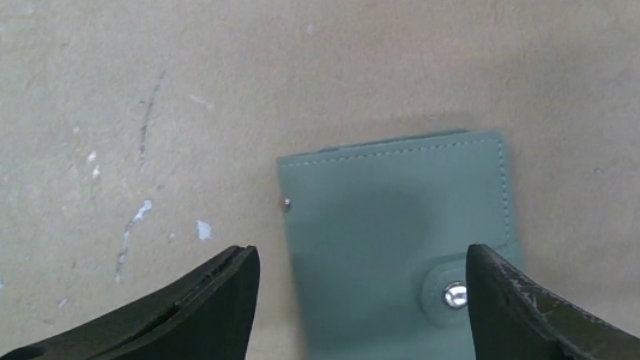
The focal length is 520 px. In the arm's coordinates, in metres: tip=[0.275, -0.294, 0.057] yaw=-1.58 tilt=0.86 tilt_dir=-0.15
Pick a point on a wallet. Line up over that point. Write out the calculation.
Wallet: pixel (396, 202)
Spot straight below the gripper: (352, 246)
Error right in the picture ≈ 0.014 m
Error up in the picture ≈ 0.015 m
Picture right, in the arm's axes = (cos(yaw), sin(yaw)) = (cos(-1.58), sin(-1.58)) = (-0.009, -1.000)
Picture up, in the arm's axes = (-sin(yaw), cos(yaw)) = (1.000, -0.009)
Move = error right × picture right + error up × picture up = 0.014 × (-0.009, -1.000) + 0.015 × (1.000, -0.009) = (0.015, -0.014) m
Target = tip + move = (0.275, -0.294) + (0.015, -0.014) = (0.290, -0.308) m
Length of the move = √(0.015² + (-0.014)²) = 0.021 m
Lined up before moving (within 0.02 m)? 0.021 ≥ 0.02, so no
